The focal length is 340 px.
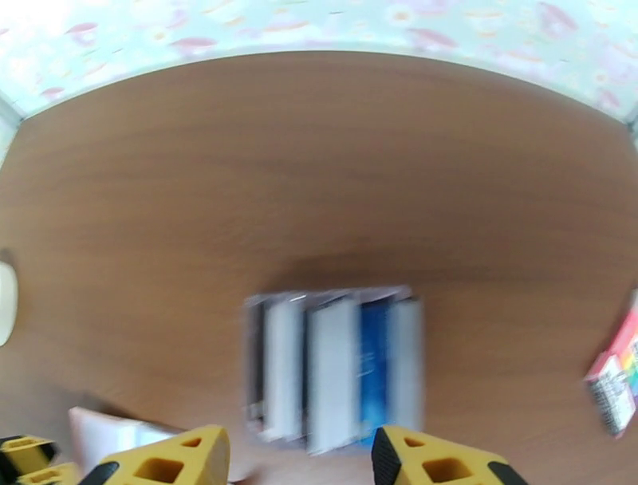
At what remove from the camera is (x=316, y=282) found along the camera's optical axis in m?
0.267

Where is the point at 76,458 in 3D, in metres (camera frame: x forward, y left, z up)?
(0.239, 0.257, -0.210)

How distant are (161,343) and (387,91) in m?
0.329

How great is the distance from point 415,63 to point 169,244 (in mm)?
331

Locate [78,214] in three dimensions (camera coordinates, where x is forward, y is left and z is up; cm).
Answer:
(30.9, 26.9, 5.6)

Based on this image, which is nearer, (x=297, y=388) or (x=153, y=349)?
(x=297, y=388)

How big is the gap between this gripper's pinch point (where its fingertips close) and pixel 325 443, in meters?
0.104

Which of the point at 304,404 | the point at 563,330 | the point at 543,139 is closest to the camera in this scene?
the point at 304,404

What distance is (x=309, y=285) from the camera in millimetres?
268

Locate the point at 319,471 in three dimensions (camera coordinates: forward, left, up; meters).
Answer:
(0.229, -0.004, -0.165)

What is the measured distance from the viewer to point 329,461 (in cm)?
23.1

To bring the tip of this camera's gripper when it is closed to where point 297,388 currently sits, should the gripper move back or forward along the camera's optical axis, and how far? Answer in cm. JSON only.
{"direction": "forward", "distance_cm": 10.8}

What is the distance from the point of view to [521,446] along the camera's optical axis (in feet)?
0.701

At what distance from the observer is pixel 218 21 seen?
1.063 feet

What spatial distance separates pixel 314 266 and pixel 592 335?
0.281 meters

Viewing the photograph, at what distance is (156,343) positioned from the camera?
26.6cm

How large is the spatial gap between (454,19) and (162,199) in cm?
39.3

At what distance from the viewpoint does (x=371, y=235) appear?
0.273 m

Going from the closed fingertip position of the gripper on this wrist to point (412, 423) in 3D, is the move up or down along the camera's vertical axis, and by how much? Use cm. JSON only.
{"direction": "down", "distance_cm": 4.6}

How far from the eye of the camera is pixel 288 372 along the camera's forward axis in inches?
7.91

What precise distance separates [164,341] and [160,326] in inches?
0.55

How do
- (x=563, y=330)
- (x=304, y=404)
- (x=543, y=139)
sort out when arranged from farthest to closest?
(x=543, y=139), (x=563, y=330), (x=304, y=404)

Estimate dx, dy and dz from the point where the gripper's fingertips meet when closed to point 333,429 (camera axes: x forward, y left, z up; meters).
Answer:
(0.089, -0.009, -0.048)

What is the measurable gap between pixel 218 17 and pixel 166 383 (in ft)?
1.364

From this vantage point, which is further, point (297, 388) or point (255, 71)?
point (255, 71)

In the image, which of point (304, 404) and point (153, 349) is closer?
point (304, 404)

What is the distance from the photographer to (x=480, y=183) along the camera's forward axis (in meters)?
0.277
